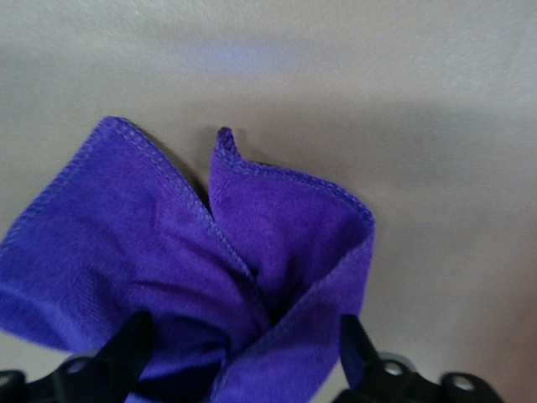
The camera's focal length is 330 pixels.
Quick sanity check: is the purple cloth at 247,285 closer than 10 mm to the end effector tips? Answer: No.
